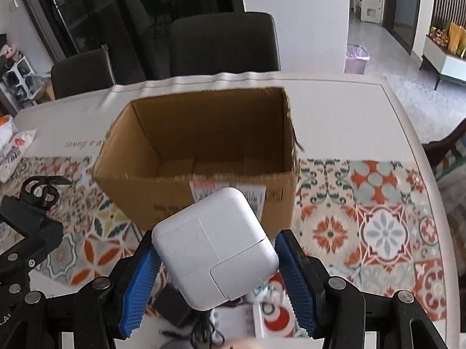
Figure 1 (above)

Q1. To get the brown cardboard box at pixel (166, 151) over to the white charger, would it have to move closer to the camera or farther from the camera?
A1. closer

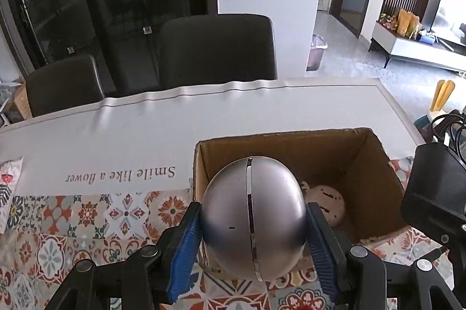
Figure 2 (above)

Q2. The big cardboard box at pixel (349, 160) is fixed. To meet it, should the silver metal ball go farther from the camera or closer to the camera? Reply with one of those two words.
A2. farther

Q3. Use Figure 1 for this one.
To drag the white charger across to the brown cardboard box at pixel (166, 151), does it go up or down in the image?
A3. up

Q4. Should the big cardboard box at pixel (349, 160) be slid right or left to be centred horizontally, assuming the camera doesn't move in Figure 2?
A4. left

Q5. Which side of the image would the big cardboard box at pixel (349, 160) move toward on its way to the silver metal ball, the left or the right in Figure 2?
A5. left

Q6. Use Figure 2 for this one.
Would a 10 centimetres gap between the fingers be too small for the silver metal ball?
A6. no

